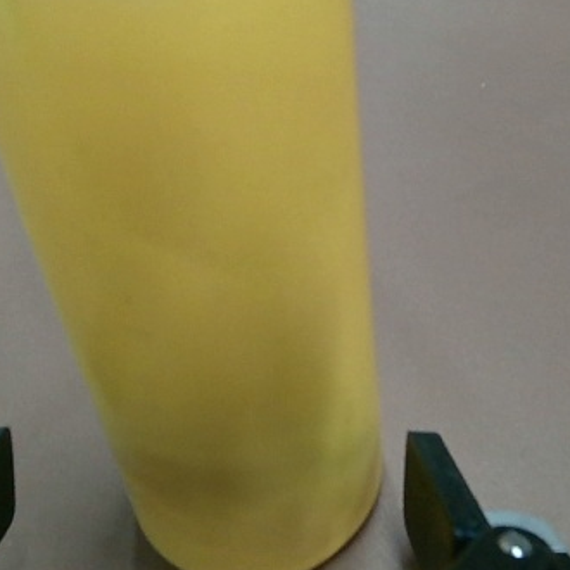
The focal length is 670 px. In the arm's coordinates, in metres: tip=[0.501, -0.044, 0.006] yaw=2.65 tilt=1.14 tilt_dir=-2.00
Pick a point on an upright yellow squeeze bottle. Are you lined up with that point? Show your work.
Upright yellow squeeze bottle: at (170, 218)
Spot straight below the gripper: (224, 476)
Offset right in the picture ~ 0.011 m, ignoring height (the point only appears left of the landing spot because of the viewpoint)
Offset up in the picture ~ -0.026 m, ignoring height (the point only appears above the landing spot because of the viewpoint)
Picture right, in the arm's axes = (cos(yaw), sin(yaw)) = (cos(2.65), sin(2.65)) = (-0.882, 0.472)
Picture up, in the arm's axes = (-sin(yaw), cos(yaw)) = (-0.472, -0.882)
Move = offset right * picture right + offset up * picture up = 0.011 * (-0.882, 0.472) + (-0.026) * (-0.472, -0.882) = (0.003, 0.028) m
Target = tip + move = (0.501, -0.044) + (0.003, 0.028) = (0.504, -0.016) m
Length of the move = sqrt(0.003**2 + 0.028**2) = 0.028 m
Lined up (within 0.02 m)? 0.028 >= 0.02, so no
